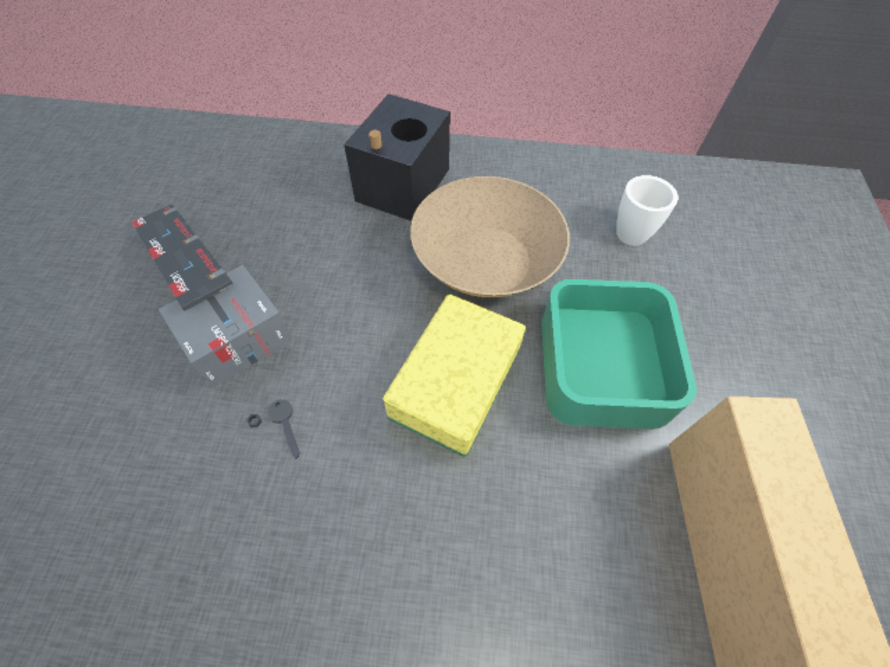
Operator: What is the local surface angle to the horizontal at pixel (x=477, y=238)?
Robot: 0°
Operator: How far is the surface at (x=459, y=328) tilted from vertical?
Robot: 90°
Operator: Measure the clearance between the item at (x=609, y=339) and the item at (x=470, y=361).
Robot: 2.1 cm
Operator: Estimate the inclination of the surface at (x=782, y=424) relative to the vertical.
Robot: 90°
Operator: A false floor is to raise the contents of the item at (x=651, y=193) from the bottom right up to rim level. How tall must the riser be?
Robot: 5.2 cm
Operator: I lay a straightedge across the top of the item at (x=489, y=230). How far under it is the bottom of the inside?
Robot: 4.0 cm
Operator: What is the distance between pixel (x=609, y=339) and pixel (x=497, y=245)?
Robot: 14.2 cm
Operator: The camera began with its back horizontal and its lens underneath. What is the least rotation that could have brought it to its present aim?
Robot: 31°
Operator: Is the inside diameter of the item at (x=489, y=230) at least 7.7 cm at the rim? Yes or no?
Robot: yes
